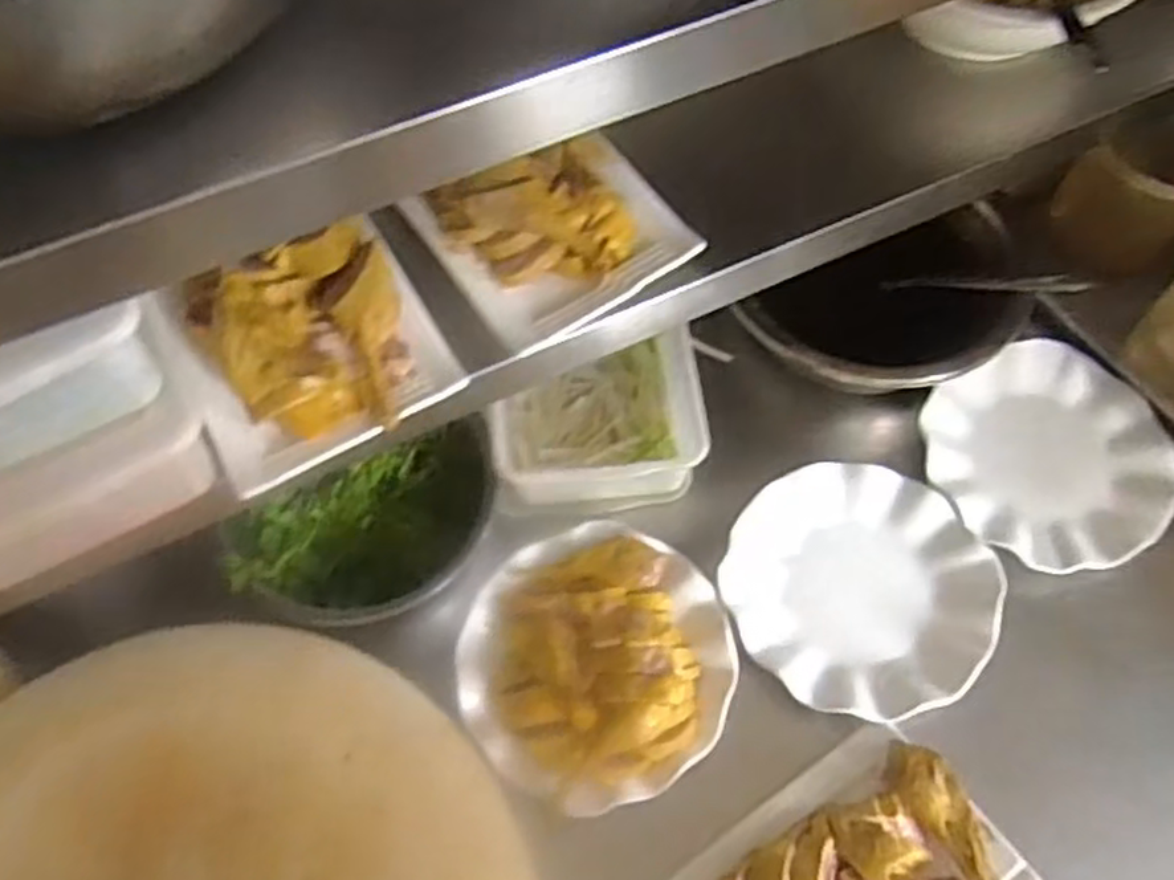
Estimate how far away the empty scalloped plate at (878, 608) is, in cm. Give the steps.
Opposite edges: (716, 586), (1006, 586)
Actual size ≈ 23.1 cm
Size in pixels = 1006 − 716 = 290 px
Focal length ≈ 930 px
Distance from the camera = focal length × actual size / size in pixels = 930 × 23.1 / 290 = 74.1 cm
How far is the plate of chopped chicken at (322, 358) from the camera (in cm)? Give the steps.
Opposite edges: (188, 399), (411, 288)
Actual size ≈ 15.5 cm
Size in pixels = √((411 − 188)² + (399 − 288)²) = 249 px
Distance from the camera = focal length × actual size / size in pixels = 930 × 15.5 / 249 = 57.9 cm
